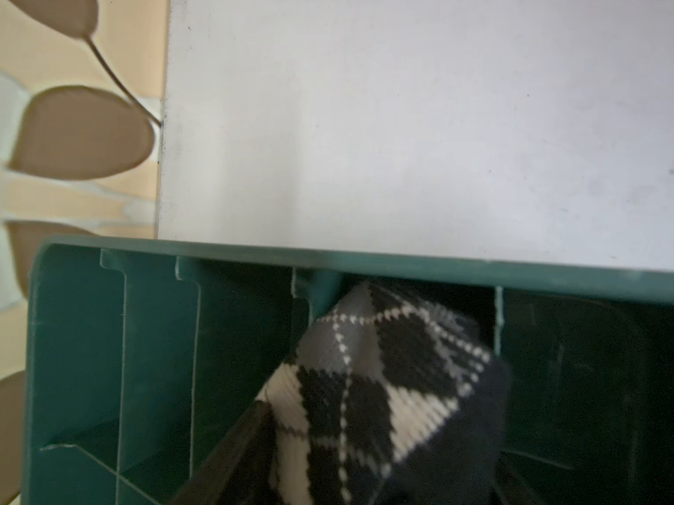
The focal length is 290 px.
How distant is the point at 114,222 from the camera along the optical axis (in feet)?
0.89

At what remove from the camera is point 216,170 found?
233mm

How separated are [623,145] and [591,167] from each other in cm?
1.3

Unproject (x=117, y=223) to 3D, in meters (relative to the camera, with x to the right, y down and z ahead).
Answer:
(-0.191, -0.023, 0.273)

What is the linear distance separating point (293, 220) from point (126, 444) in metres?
0.14

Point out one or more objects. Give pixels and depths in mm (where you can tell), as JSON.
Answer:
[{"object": "green tray", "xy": [73, 352], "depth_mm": 186}, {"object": "bunched argyle sock", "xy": [376, 376]}]

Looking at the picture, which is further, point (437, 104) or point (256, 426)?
point (437, 104)

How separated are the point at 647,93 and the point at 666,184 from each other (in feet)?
0.12

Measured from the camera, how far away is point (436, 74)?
150mm

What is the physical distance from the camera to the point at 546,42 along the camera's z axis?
12.6 cm

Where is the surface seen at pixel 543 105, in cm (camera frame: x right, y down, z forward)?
(9.4, -6.2, 12.6)

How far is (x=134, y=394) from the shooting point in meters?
0.17

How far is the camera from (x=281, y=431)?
0.256 ft

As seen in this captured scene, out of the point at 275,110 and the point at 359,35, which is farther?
the point at 275,110

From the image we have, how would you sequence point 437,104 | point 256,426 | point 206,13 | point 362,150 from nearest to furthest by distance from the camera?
point 256,426 < point 437,104 < point 362,150 < point 206,13

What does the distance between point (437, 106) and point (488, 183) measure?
0.05 m

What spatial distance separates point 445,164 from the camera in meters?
0.15

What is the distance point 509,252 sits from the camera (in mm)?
132
